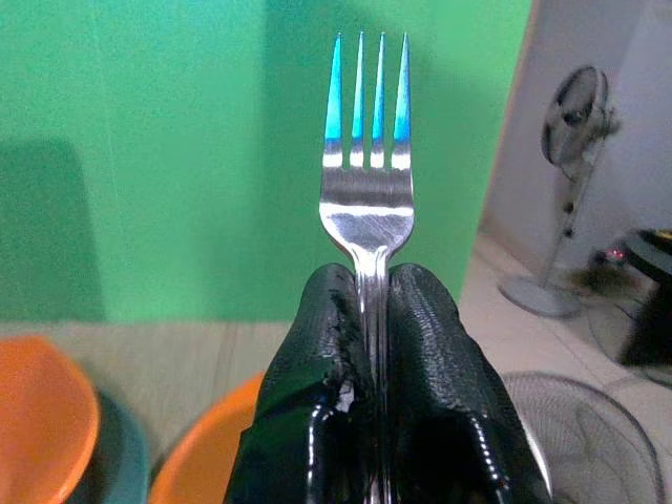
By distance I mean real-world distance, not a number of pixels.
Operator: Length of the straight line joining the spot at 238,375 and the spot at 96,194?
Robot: ~7.9 inches
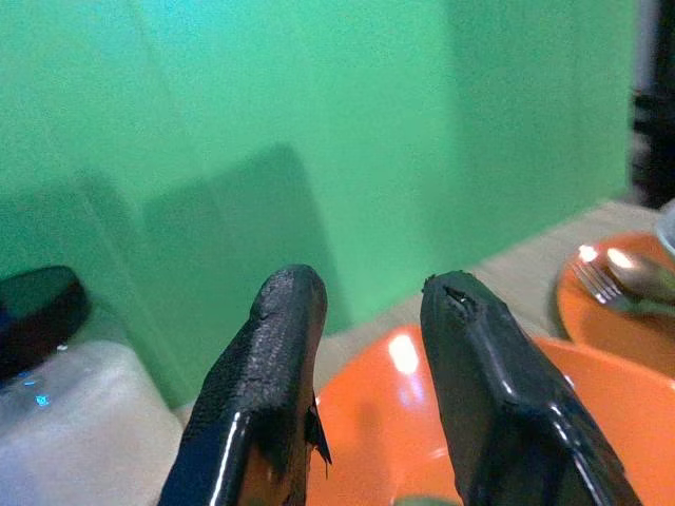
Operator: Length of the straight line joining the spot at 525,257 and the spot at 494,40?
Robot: ~8.2 inches
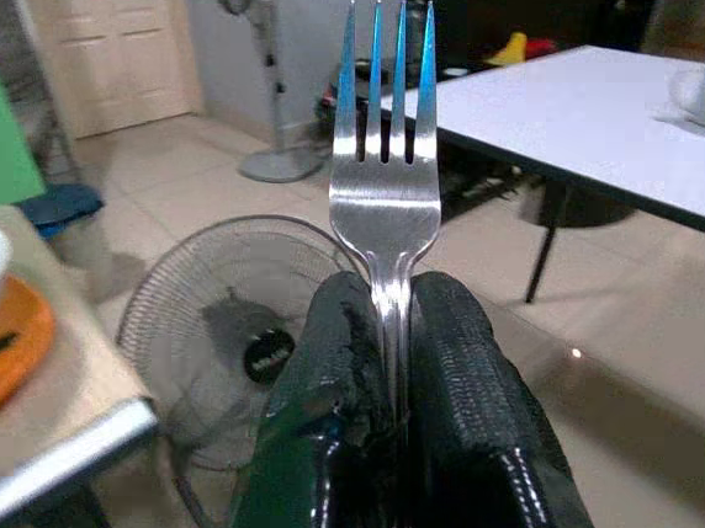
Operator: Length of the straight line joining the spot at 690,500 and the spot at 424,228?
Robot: ~42.6 inches
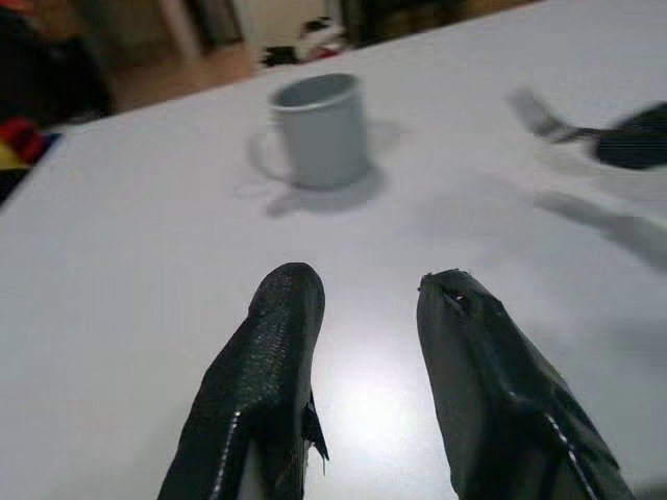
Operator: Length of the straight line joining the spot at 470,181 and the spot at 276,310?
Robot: ~12.2 inches
